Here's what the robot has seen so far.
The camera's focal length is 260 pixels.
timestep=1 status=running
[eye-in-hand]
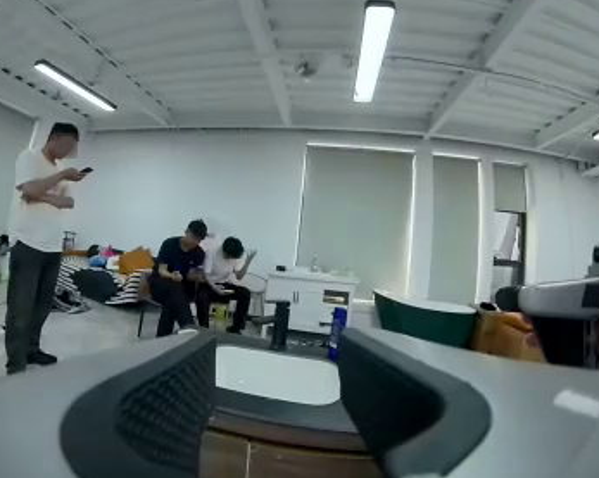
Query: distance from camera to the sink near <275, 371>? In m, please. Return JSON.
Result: {"estimate_m": 0.82}
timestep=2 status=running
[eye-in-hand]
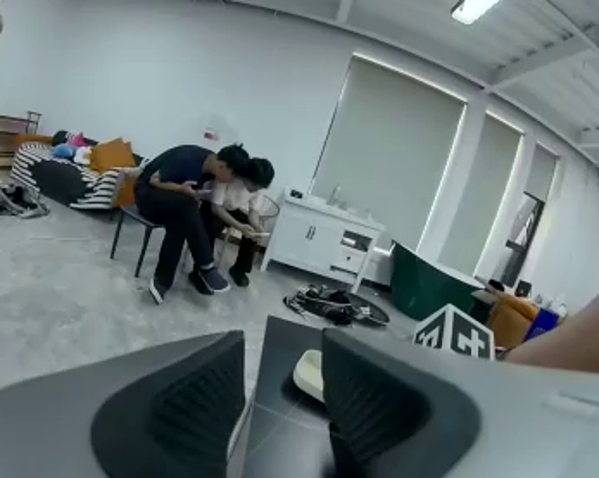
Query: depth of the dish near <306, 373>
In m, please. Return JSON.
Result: {"estimate_m": 0.37}
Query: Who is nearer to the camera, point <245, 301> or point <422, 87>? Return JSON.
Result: {"estimate": "point <245, 301>"}
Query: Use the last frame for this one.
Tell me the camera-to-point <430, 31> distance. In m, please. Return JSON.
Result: {"estimate_m": 2.15}
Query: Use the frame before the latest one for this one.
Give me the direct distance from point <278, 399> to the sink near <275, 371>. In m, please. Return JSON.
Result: {"estimate_m": 0.18}
